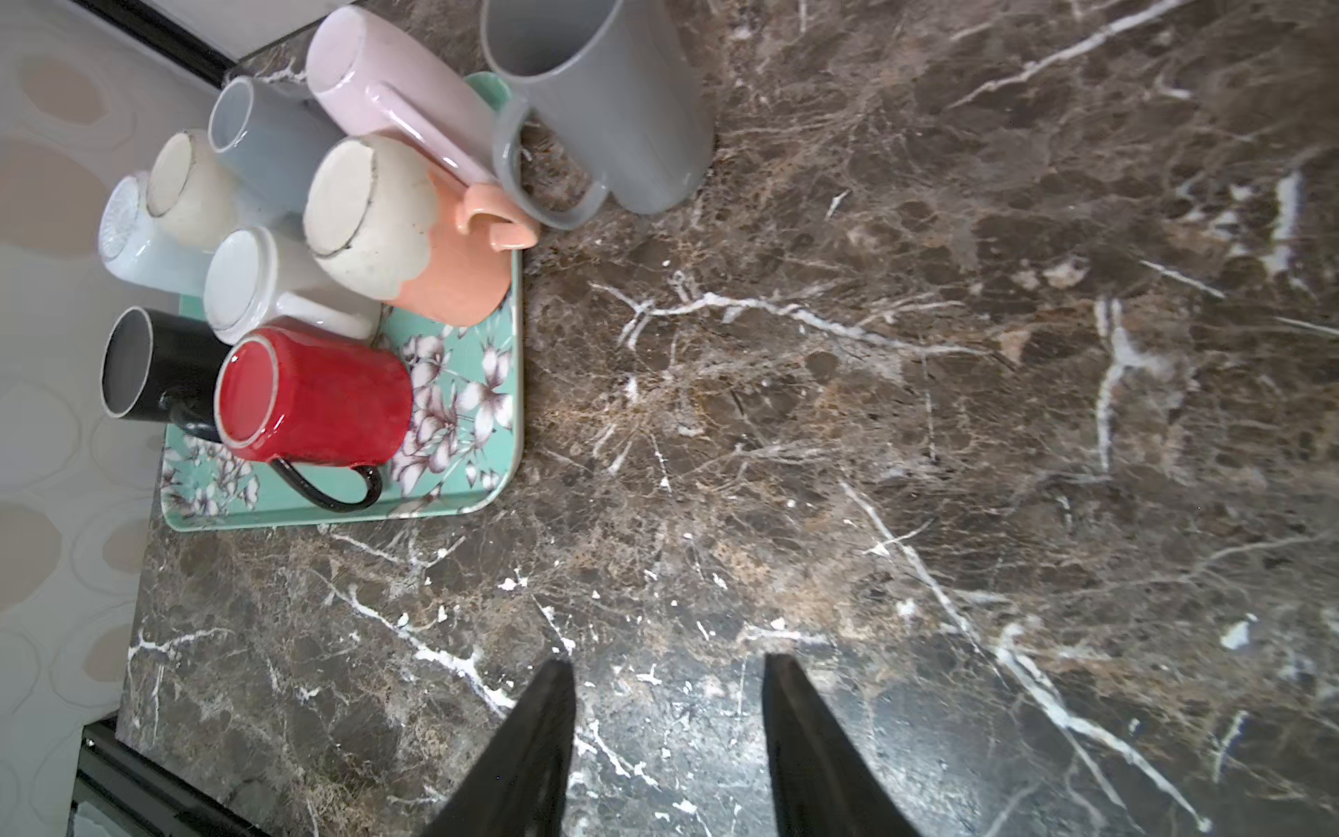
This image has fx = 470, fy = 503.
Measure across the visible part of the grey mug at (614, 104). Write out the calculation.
Physical size ≈ 11.0 cm
Opposite edges: (498, 118), (702, 95)
Size in the image = √((702 - 498)² + (118 - 95)²) = 205 px
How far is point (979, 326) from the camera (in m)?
0.22
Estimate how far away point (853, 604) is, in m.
0.23
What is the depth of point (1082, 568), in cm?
19.8
